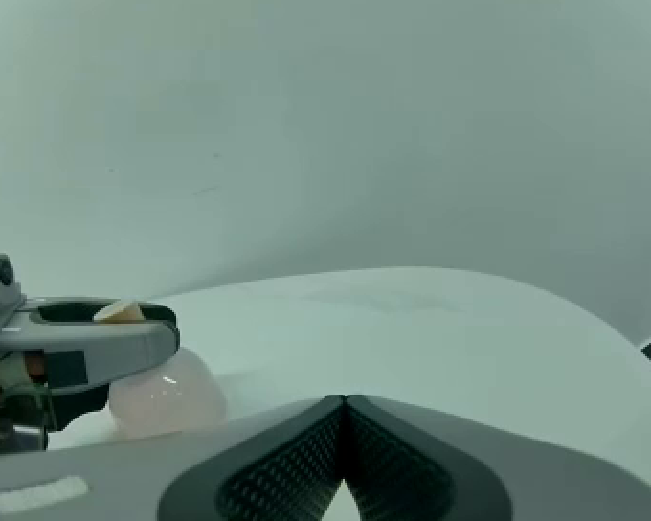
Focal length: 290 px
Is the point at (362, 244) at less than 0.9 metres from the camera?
yes
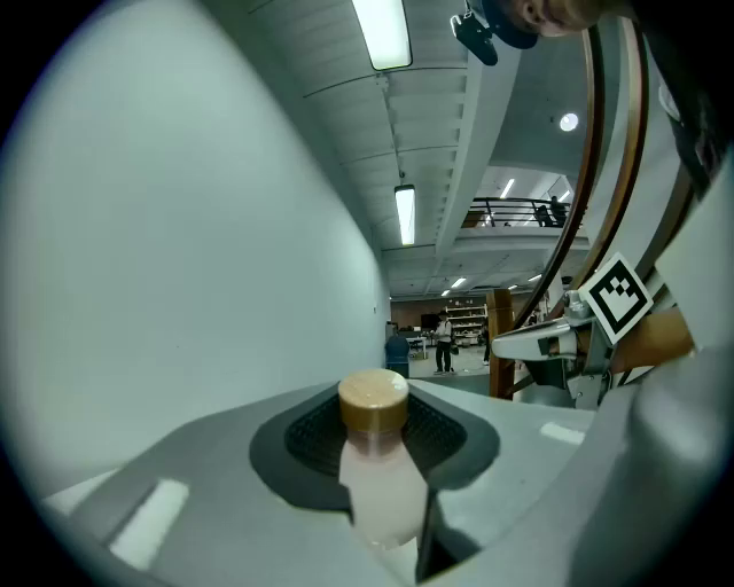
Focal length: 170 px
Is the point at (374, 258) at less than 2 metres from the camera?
no
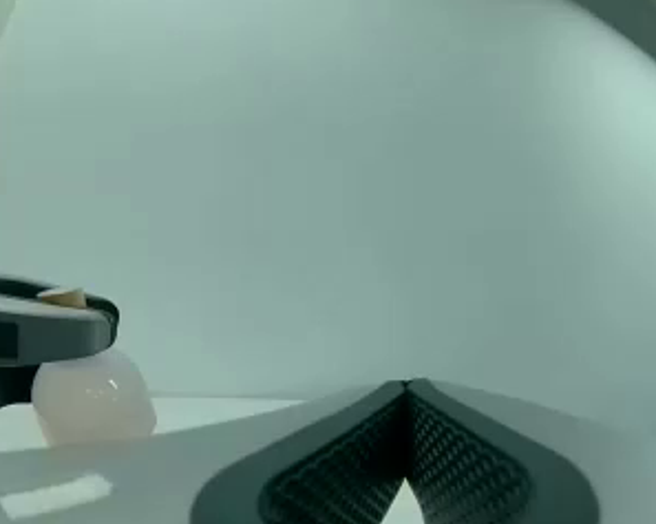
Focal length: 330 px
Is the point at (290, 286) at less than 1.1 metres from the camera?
yes
